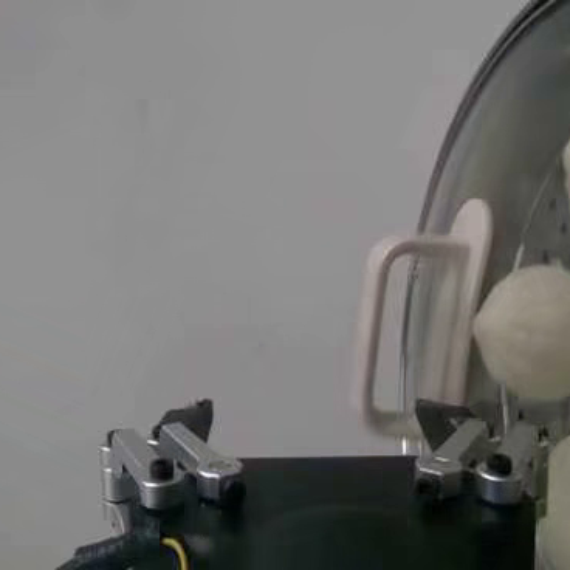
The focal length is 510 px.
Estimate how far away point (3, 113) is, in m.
0.50
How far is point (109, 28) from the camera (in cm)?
50.6
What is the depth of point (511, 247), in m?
0.33
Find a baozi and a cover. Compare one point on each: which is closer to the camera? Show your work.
Baozi: at (536, 329), depth ≈ 27.4 cm
Cover: at (470, 141), depth ≈ 30.7 cm
Depths: 27.4 < 30.7
Closer to the camera: baozi
